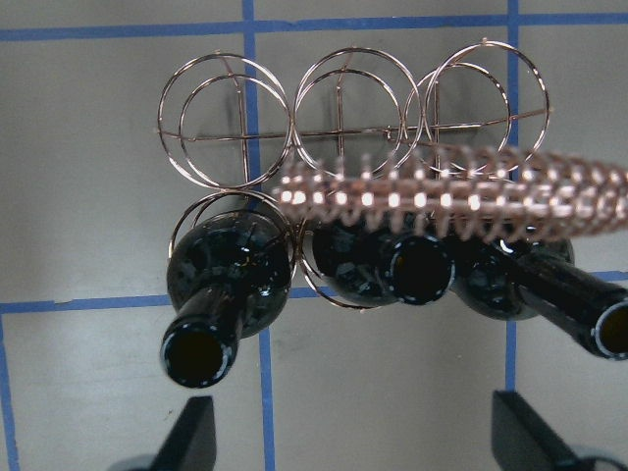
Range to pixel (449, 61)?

395 mm.

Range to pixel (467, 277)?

250 mm.

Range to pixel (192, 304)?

181 mm.

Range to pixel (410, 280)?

168 mm.

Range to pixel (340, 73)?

397 mm.

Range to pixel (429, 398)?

442 mm.

